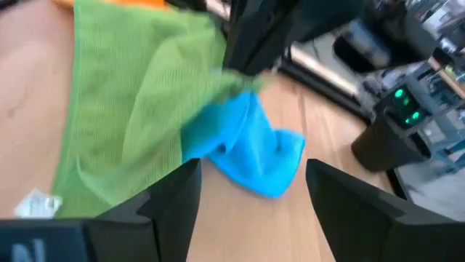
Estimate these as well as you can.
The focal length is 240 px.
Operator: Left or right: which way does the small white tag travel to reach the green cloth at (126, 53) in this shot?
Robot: right
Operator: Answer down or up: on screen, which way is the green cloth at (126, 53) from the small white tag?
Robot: up
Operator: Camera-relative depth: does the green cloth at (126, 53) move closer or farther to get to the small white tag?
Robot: closer
